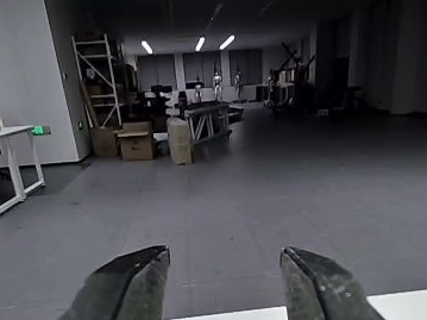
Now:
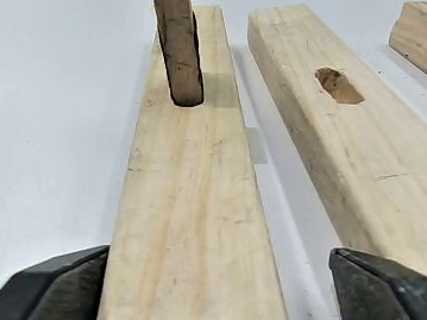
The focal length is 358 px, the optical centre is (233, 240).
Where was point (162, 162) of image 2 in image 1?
out of view
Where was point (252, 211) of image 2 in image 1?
out of view
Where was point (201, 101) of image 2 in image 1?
out of view
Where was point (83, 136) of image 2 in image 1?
out of view
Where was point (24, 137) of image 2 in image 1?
out of view
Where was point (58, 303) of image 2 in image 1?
on the gripper
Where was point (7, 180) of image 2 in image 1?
out of view
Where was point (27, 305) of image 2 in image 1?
on the gripper
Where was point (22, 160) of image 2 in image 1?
out of view
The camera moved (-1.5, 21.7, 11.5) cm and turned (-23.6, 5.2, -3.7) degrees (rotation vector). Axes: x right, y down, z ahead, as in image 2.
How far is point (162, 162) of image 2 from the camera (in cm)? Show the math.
Same point in image 1: out of view, so can't triangulate
Estimated depth ≈ 10.8 cm
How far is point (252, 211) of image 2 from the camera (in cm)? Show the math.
Same point in image 1: out of view, so can't triangulate
Estimated depth ≈ 9.4 cm
